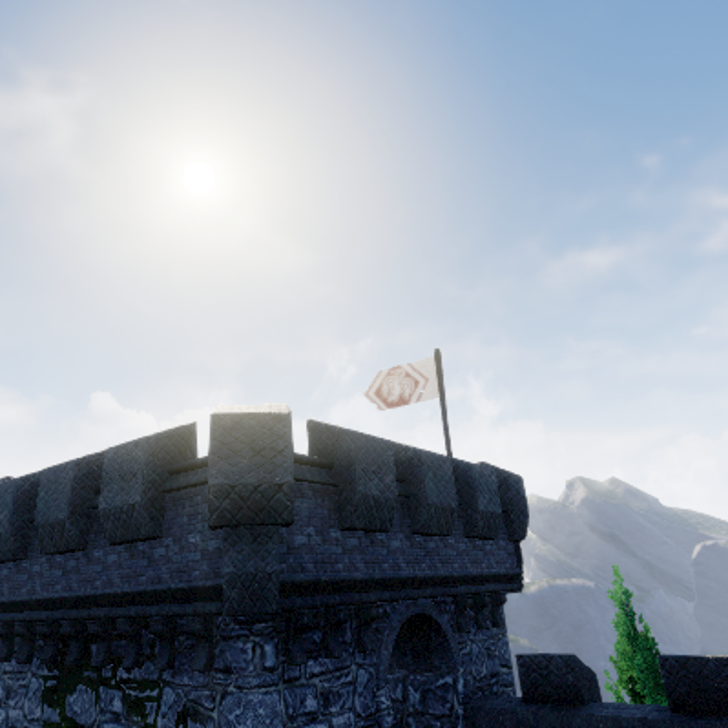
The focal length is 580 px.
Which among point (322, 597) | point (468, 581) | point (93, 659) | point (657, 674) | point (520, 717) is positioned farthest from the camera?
point (657, 674)

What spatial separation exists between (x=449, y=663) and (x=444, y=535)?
299 cm

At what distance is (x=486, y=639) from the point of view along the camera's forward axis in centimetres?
1546

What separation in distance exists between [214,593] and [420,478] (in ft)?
17.6

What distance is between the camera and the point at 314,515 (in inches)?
417

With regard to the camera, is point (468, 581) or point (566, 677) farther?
point (468, 581)

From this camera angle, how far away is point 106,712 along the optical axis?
10944 millimetres

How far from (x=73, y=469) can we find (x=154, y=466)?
254 centimetres

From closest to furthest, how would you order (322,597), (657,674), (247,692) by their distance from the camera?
1. (247,692)
2. (322,597)
3. (657,674)

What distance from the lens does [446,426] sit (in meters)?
18.5

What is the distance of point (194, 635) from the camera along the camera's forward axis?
9819mm

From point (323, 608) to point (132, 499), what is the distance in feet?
13.2

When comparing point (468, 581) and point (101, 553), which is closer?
point (101, 553)

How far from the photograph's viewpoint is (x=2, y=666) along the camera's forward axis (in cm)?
1351

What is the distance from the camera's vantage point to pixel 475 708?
13377mm

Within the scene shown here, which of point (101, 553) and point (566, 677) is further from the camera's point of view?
point (566, 677)

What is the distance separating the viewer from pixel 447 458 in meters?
14.3

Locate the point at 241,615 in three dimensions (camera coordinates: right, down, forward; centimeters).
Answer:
(-194, 397, 917)

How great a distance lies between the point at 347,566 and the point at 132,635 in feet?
13.6

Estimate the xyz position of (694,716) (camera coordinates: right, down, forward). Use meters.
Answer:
(6.13, 6.64, 11.46)

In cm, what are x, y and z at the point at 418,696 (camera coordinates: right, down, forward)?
(124, 792, 1417)

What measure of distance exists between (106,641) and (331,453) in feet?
18.5

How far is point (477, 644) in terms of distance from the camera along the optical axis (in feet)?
49.3
